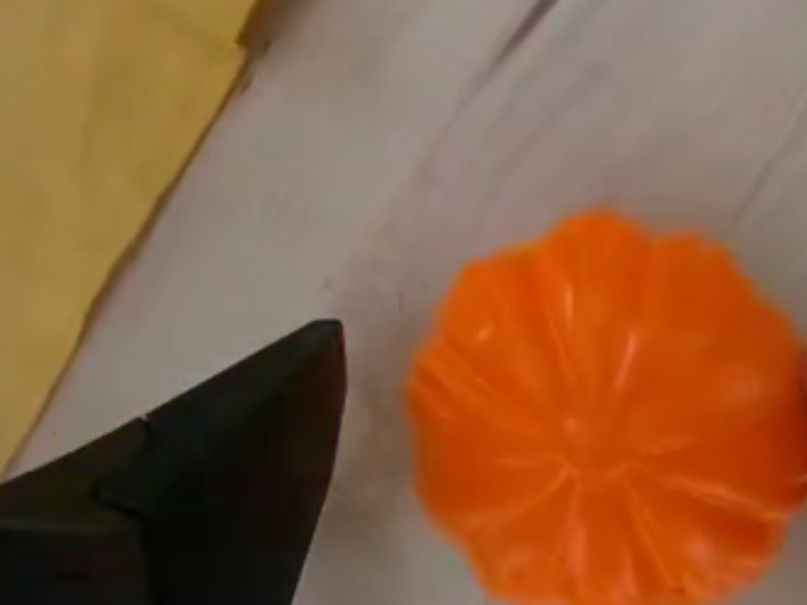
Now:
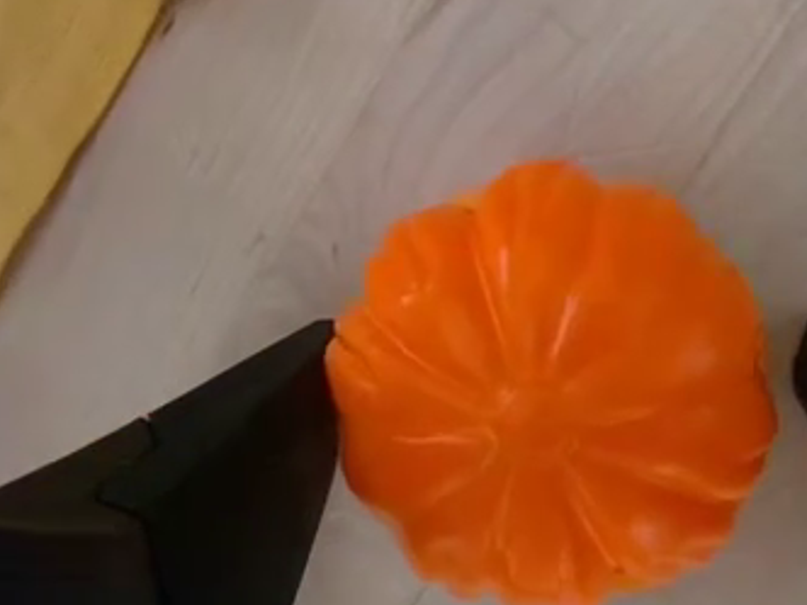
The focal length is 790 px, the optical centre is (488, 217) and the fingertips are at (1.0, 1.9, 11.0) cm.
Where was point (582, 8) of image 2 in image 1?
[628, 69]
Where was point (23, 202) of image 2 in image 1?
[109, 247]
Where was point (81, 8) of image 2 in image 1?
[166, 69]
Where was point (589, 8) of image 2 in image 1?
[635, 68]
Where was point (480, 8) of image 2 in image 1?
[533, 70]
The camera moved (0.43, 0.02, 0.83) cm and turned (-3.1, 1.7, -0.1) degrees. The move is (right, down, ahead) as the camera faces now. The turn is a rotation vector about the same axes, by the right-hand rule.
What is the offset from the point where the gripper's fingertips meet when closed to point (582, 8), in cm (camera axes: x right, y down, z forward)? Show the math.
Match in image 1: (628, 69)
Lens distortion: small
With the camera's turn undone = (628, 69) rotated by (3.1, -1.7, 0.1) degrees = (606, 25)
Parallax in x = 606 − 582 = 24 px
Pixels from centre = 606 − 488 = 118 px
Depth = (focal length × move right − pixels from centre × move ahead) ÷ parallax = (790 × 0.43 − 118 × 0.83) ÷ 24 = (339.7 − 97.94) ÷ 24 = 241.76 ÷ 24 = 10.1 cm
Right of the camera = (x − centre x) × depth ÷ focal length = (582 − 488) × 10.1 ÷ 790 = 1.2 cm
Down from the camera = (y − centre y) × depth ÷ focal length = (8 − 217) × 10.1 ÷ 790 = -2.7 cm
From the fingertips = (right, down, depth) − fingertips = (1.2, -2.7, 10.1) − (1.0, 1.9, 11.0) = (0.2, -4.6, -0.9) cm
Between the fingers? no
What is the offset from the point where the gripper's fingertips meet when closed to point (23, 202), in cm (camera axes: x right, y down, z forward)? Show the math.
Match in image 1: (109, 247)
Lens distortion: small
With the camera's turn undone = (109, 247) rotated by (3.1, -1.7, 0.1) degrees = (80, 204)
Parallax in x = 80 − 23 = 57 px
Pixels from centre = 80 − 488 = -408 px
Depth = (focal length × move right − pixels from centre × move ahead) ÷ parallax = (790 × 0.43 − (-408) × 0.83) ÷ 57 = (339.7 − (-338.64)) ÷ 57 = 678.34 ÷ 57 = 11.9 cm
Right of the camera = (x − centre x) × depth ÷ focal length = (23 − 488) × 11.9 ÷ 790 = -7.0 cm
Down from the camera = (y − centre y) × depth ÷ focal length = (202 − 217) × 11.9 ÷ 790 = -0.2 cm
From the fingertips = (right, down, depth) − fingertips = (-7.0, -0.2, 11.9) − (1.0, 1.9, 11.0) = (-8.0, -2.1, 0.9) cm
Between the fingers? no
